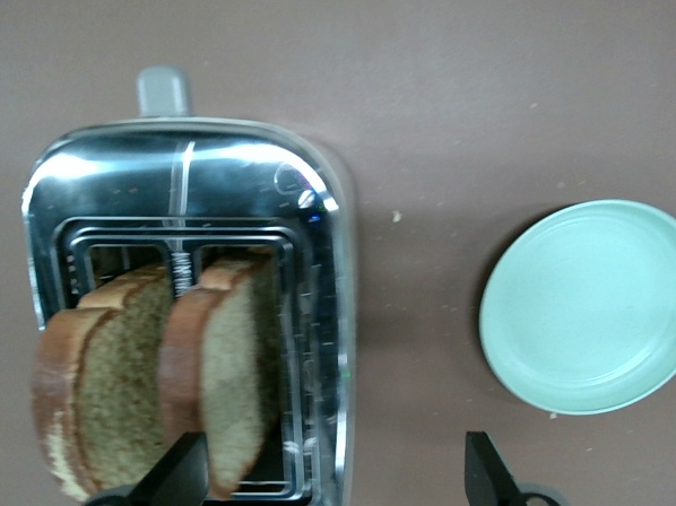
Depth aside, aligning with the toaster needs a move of 8cm left and 10cm up.
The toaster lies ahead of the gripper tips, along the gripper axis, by 4cm.
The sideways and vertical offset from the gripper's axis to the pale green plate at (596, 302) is 22cm right and 2cm up.
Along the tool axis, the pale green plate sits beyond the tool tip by 23cm.
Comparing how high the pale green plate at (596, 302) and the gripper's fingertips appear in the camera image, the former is higher.
